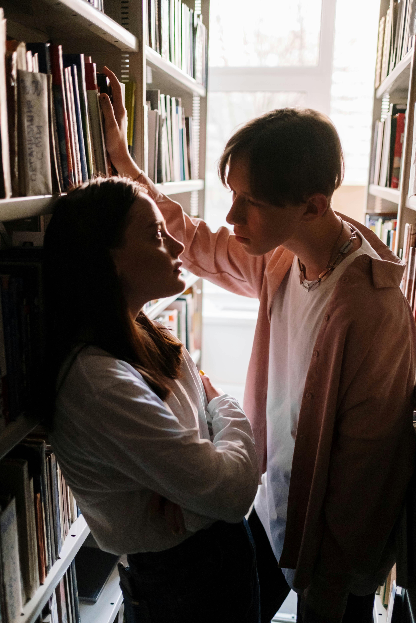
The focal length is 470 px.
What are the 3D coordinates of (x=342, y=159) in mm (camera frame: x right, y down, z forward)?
(305, -345, 1069)

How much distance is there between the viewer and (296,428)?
1141 mm

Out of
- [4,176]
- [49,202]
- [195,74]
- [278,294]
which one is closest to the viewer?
[4,176]

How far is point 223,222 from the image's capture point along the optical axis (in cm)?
349

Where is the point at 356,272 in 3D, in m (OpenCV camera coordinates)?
(0.31, -0.08, 1.00)

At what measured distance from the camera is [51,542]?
993 mm

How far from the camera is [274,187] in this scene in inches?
39.2

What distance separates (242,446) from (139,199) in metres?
0.52

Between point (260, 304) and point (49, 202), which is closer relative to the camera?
point (49, 202)

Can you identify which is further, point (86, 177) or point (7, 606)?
point (86, 177)

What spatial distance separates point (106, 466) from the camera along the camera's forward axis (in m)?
0.81

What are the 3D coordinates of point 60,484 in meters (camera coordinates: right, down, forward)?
(-0.33, 0.39, 1.05)

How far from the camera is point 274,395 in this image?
4.06ft

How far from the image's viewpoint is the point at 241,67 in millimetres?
3174

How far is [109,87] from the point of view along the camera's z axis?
3.74 feet

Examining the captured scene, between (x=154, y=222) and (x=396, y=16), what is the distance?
71.0 inches

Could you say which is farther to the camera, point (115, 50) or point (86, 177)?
point (115, 50)

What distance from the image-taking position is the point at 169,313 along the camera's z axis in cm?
217

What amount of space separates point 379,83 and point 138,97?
144cm

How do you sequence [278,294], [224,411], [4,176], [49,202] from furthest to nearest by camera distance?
[278,294], [224,411], [49,202], [4,176]

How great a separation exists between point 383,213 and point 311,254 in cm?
145

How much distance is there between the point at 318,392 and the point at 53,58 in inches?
33.4

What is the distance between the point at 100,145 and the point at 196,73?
4.05 feet
